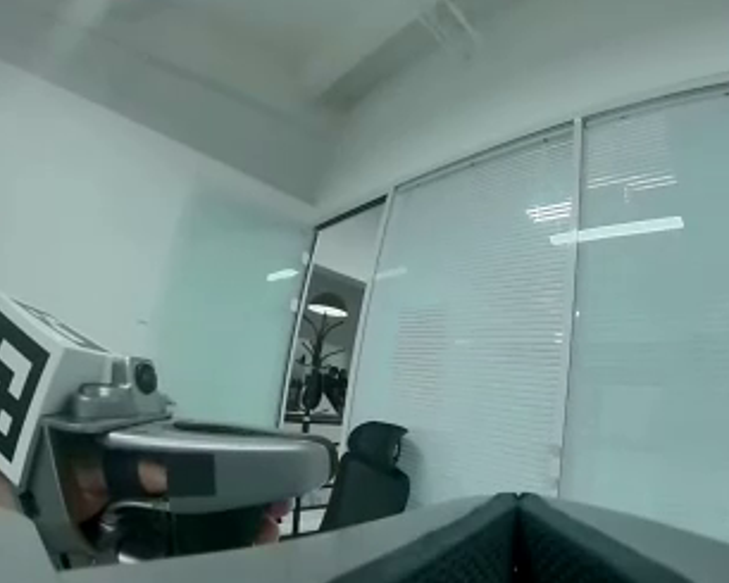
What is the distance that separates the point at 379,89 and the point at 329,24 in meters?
0.569

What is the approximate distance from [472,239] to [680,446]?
1030 millimetres

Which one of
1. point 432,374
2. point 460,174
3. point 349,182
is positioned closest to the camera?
point 432,374

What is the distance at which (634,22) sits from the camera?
966mm

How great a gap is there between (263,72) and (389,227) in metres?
1.727

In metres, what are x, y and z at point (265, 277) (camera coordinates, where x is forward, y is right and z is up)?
(2.545, -0.655, 0.096)

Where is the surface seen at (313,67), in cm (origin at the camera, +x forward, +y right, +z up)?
(255.8, -45.8, 158.9)

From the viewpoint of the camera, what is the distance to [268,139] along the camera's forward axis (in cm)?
263.2

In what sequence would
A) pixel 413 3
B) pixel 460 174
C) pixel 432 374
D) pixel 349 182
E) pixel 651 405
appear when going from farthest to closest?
pixel 349 182, pixel 413 3, pixel 460 174, pixel 432 374, pixel 651 405

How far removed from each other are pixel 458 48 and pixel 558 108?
1.051 meters

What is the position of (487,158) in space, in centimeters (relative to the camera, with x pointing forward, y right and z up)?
(143.4, 48.2, 57.7)

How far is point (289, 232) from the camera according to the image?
266.0cm

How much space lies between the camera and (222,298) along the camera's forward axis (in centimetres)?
238.1

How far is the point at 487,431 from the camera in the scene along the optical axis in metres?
1.065

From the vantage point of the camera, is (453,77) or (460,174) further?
(453,77)

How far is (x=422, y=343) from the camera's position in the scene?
143.7 centimetres

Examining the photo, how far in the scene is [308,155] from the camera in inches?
109.54

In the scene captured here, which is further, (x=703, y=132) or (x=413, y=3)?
(x=413, y=3)

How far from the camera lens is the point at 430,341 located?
1.404m

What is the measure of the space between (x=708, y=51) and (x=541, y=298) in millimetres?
1034

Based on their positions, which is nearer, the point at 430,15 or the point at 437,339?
the point at 437,339

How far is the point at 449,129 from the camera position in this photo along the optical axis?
1688 millimetres

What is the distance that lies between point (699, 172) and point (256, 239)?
244.2cm
